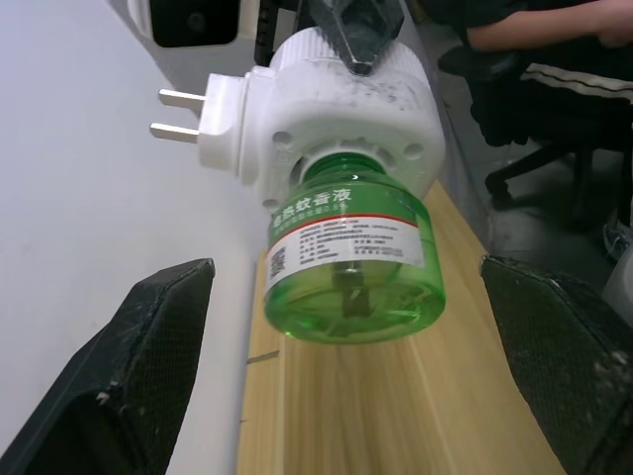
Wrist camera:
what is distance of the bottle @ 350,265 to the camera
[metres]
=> approximately 0.081m
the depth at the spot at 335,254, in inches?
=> approximately 3.2in
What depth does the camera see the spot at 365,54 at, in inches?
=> approximately 4.1in
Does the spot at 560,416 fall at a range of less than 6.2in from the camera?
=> yes
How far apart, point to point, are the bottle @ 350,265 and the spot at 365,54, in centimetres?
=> approximately 5.9cm
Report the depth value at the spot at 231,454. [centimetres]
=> approximately 38.4cm
